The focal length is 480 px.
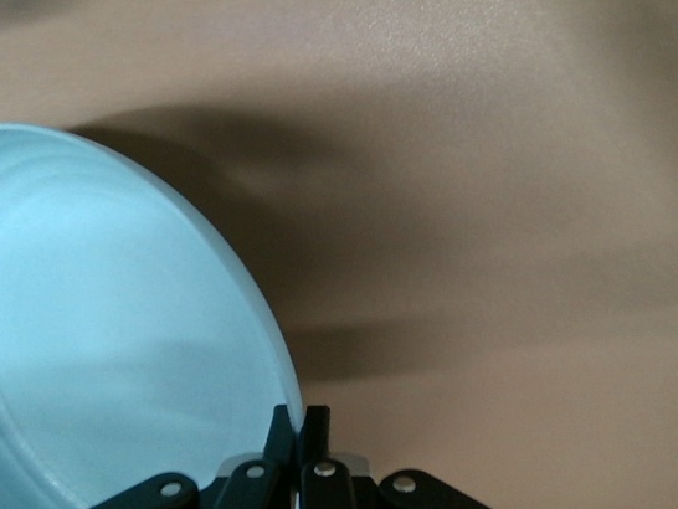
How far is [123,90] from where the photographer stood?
18.5cm

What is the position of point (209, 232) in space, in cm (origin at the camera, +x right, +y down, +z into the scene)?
(-4.3, -0.7, 15.9)

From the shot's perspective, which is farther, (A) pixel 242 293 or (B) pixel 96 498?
(B) pixel 96 498

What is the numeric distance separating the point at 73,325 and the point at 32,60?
107 millimetres

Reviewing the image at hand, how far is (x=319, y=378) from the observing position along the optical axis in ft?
0.73

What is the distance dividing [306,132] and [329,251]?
0.164 feet

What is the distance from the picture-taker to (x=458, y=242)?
0.652ft

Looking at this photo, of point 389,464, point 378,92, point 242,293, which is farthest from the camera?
point 389,464

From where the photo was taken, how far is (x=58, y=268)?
0.626 feet

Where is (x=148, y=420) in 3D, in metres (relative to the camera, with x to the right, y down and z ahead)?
(-0.081, 0.071, 0.203)

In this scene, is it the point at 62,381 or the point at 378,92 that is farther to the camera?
the point at 62,381

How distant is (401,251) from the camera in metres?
0.20

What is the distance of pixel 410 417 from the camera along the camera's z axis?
227 mm

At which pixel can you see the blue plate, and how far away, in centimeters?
(83, 340), 19.9 centimeters

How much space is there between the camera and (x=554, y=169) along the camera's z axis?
18.7cm

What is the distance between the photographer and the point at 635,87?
0.576 feet

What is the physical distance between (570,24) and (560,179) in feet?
0.18

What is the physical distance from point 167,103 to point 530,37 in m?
0.14
